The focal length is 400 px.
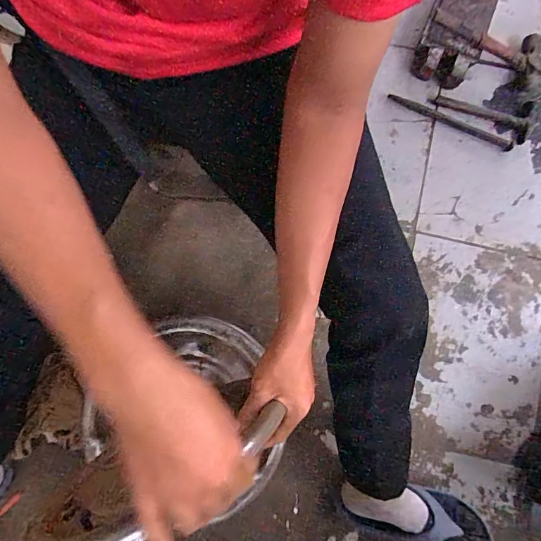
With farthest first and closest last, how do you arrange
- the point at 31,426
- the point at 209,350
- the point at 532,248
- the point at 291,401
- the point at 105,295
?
the point at 532,248, the point at 31,426, the point at 209,350, the point at 291,401, the point at 105,295

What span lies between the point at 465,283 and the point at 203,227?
1.807 ft

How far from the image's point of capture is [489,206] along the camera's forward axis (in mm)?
813

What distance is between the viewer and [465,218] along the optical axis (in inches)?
32.05

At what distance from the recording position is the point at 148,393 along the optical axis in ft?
0.83

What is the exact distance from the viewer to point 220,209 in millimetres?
844

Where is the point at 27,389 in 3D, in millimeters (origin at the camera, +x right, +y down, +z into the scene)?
(-448, 220, 730)

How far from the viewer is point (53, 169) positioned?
0.935 feet

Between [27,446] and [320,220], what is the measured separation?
0.72 metres

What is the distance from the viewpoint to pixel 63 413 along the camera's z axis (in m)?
0.73

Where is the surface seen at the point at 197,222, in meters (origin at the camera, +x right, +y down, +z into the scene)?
(-0.154, -0.100, 0.837)

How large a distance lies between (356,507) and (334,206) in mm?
542

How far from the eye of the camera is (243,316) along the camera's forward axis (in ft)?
2.63

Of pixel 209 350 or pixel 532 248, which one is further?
pixel 532 248

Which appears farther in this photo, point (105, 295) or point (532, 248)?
point (532, 248)

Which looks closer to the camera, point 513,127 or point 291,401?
point 291,401

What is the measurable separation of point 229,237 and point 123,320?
0.59 meters

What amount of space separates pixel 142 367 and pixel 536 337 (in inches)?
32.09

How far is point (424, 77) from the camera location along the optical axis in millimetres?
827

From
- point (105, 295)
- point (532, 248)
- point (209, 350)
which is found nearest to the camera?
point (105, 295)

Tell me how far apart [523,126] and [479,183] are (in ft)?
0.51

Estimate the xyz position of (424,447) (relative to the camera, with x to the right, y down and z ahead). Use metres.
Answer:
(0.299, 0.344, 0.770)

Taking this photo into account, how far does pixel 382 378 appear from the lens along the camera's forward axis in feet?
1.78
